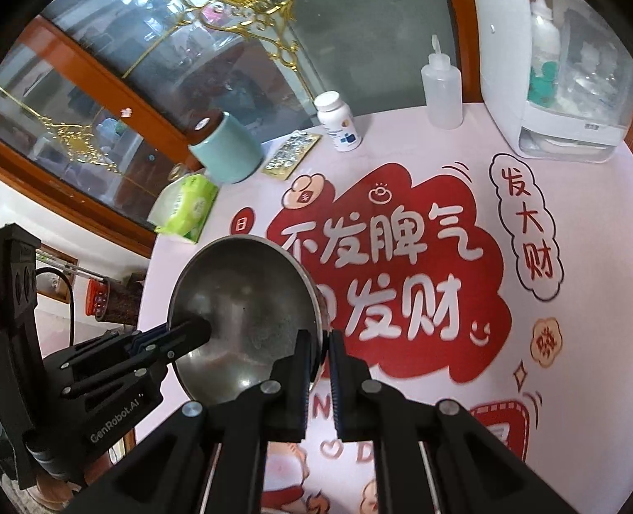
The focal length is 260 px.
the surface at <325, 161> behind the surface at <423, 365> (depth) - 16.5 centimetres
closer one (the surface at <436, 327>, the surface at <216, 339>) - The surface at <216, 339>
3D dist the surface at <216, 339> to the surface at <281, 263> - 7.4 centimetres
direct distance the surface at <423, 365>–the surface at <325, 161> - 34.4 centimetres
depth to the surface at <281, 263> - 14.4 centimetres
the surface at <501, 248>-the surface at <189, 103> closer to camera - The surface at <501, 248>
